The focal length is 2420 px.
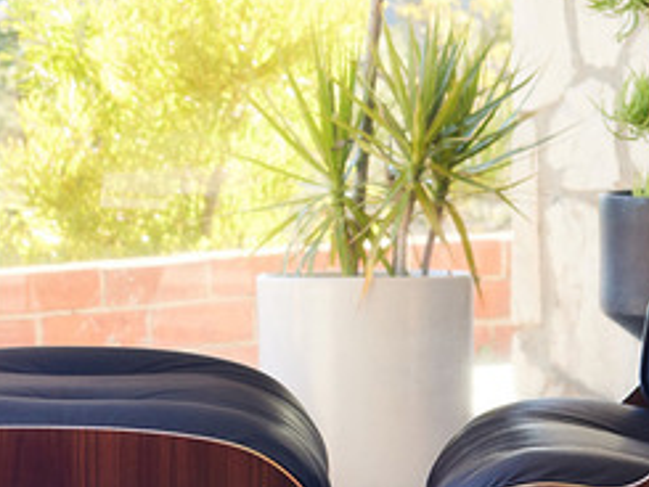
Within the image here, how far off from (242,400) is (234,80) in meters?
0.79

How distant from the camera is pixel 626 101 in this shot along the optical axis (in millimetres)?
4089

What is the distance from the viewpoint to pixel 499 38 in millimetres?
3892

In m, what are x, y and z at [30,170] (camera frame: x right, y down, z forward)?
(-0.43, -0.11, 3.55)

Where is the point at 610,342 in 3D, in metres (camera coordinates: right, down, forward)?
(0.49, 0.17, 4.10)

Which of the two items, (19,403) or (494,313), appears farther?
(494,313)

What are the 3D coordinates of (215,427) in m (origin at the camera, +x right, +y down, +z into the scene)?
(-0.13, 0.21, 2.79)

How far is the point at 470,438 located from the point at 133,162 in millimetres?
1007

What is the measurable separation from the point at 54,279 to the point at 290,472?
0.90 metres

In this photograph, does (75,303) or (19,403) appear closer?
(19,403)

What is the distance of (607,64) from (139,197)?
36.3 inches

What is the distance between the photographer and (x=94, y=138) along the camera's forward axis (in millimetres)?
3581

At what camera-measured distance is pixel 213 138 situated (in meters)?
3.64

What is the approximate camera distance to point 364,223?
3729 mm

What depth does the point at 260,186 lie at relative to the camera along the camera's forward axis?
3680 millimetres

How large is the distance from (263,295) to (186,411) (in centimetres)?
89

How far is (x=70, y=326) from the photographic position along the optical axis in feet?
11.7

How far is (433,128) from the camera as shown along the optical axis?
377 cm

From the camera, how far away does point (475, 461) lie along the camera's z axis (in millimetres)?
2575

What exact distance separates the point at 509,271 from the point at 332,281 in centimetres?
35

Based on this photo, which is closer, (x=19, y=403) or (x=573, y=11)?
(x=19, y=403)
